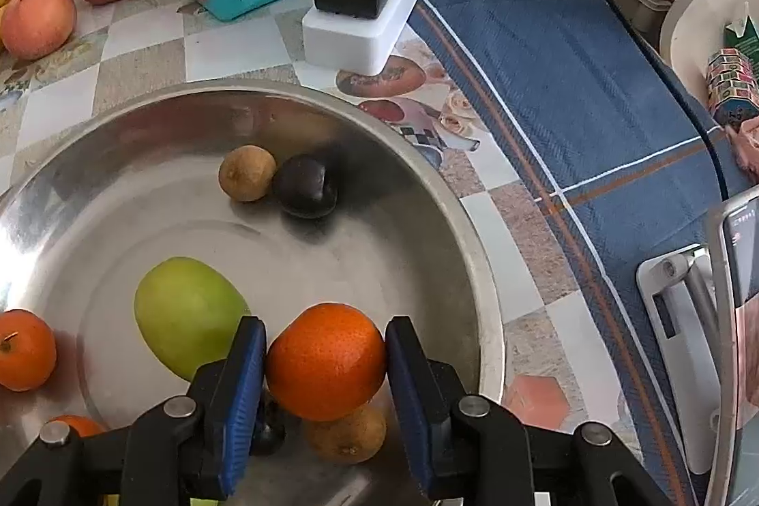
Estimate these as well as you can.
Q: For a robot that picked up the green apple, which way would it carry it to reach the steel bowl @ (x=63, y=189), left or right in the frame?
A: Left.
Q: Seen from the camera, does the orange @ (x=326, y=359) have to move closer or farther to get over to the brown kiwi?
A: Farther.
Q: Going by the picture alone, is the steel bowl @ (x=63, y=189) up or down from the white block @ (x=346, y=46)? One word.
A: Down.
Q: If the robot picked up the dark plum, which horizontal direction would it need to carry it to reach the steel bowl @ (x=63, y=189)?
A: Left.
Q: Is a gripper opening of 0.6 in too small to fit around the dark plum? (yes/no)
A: Yes.
